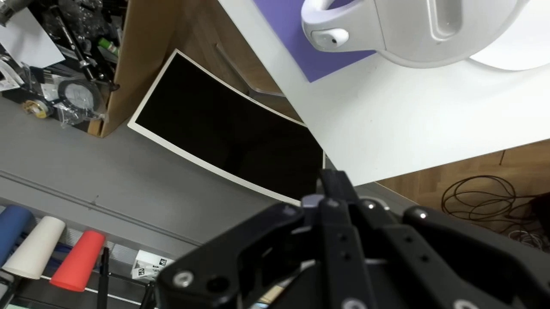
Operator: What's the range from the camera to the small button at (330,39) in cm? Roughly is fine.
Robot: 27
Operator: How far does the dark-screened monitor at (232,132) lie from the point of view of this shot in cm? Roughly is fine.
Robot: 116
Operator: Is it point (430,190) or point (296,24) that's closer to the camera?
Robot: point (296,24)
